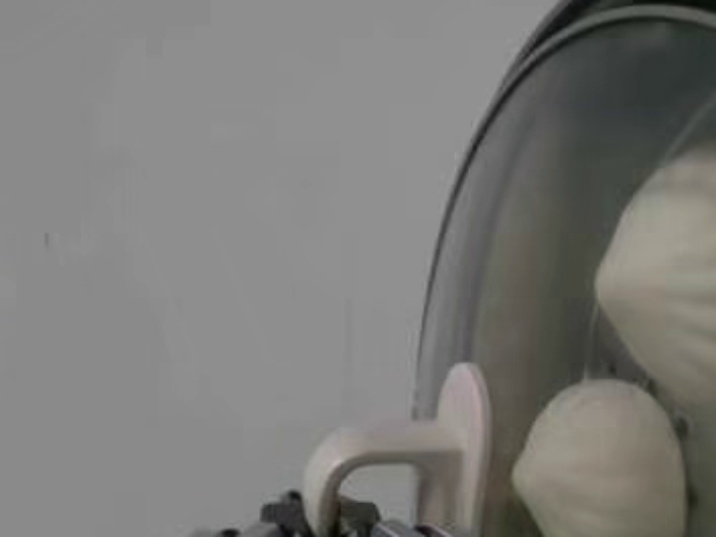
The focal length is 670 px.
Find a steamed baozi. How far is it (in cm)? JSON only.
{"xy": [597, 479], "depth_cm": 24.1}
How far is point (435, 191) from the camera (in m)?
0.473
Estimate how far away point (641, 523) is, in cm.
23.5
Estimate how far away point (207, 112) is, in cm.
46.3
